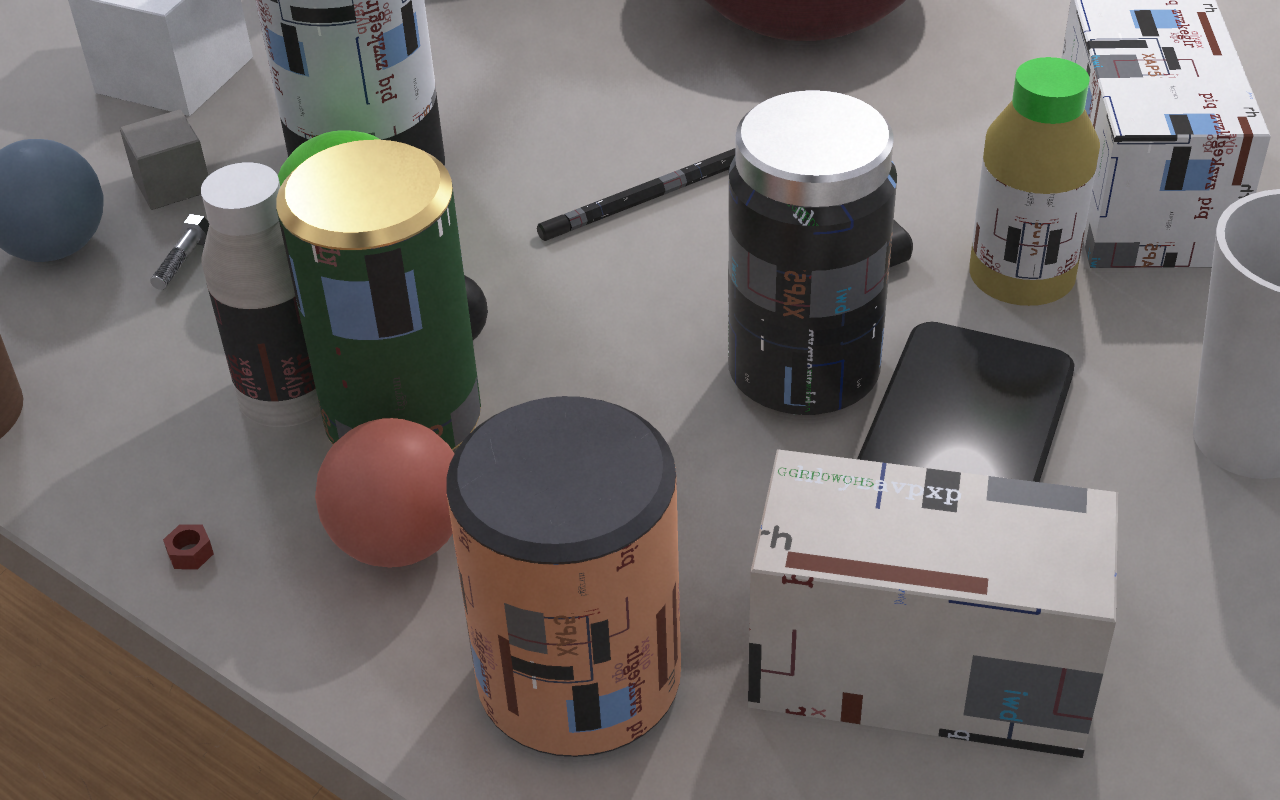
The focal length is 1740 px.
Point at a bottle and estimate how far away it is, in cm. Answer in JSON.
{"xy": [1035, 187], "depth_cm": 73.1}
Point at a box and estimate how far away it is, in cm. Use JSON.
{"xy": [933, 601], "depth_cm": 56.1}
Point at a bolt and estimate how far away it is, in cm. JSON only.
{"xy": [181, 250], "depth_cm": 80.8}
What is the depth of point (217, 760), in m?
1.392
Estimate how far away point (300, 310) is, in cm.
67.3
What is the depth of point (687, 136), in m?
0.877
